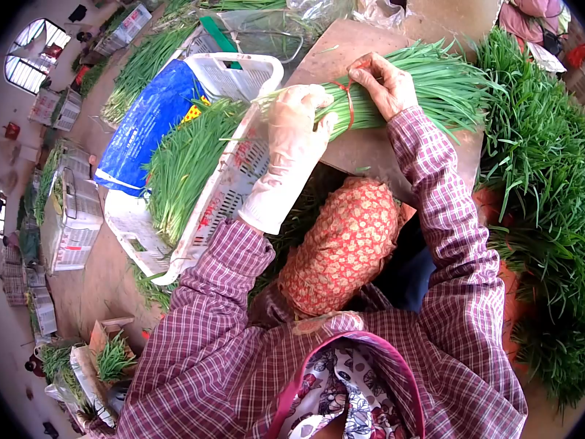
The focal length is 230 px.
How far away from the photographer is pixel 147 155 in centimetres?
68.4

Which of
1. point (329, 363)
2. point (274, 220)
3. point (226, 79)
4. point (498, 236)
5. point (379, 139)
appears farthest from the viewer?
point (226, 79)

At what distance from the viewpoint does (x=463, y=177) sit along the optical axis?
338 mm

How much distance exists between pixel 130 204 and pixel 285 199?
734 millimetres

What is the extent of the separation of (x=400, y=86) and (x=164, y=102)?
0.77 m

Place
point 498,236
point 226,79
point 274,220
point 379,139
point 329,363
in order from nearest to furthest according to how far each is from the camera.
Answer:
point 329,363 < point 274,220 < point 379,139 < point 498,236 < point 226,79

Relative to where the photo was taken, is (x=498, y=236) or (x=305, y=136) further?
(x=498, y=236)

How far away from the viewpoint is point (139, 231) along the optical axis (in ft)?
2.14

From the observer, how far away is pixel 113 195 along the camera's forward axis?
0.62m

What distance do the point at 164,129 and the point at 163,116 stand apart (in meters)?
0.05

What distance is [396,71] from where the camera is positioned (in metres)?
0.21

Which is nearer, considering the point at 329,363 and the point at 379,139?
the point at 329,363

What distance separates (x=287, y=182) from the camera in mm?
280

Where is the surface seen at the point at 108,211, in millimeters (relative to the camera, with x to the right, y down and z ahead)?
(-662, -31, 607)

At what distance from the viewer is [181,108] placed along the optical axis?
72.2cm

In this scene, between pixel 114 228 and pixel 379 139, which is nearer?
pixel 379 139

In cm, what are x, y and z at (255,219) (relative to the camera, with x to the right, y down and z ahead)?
(-4.6, 0.0, 28.4)

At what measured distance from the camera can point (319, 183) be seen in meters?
0.68

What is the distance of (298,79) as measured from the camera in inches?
16.45

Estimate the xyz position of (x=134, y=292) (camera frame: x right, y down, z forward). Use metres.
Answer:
(-0.857, 0.392, 0.953)

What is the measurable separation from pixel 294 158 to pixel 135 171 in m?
0.72

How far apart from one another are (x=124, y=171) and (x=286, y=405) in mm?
845

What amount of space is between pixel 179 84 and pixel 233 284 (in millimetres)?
762
